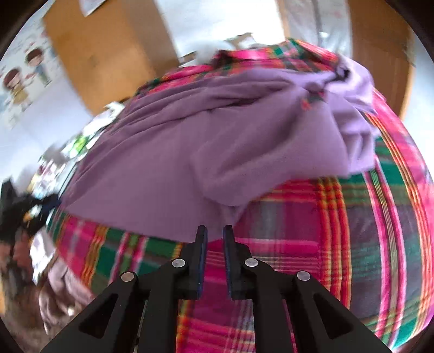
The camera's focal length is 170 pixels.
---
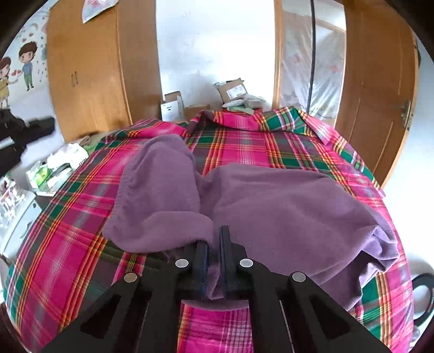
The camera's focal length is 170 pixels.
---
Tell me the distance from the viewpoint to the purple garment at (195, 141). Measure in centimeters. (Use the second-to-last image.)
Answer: 22
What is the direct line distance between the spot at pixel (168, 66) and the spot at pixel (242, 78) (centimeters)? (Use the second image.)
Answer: 63
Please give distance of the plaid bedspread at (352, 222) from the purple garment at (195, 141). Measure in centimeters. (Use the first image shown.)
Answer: 21
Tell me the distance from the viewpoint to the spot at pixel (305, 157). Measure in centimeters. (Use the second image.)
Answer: 34
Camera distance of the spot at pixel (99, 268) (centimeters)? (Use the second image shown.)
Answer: 16
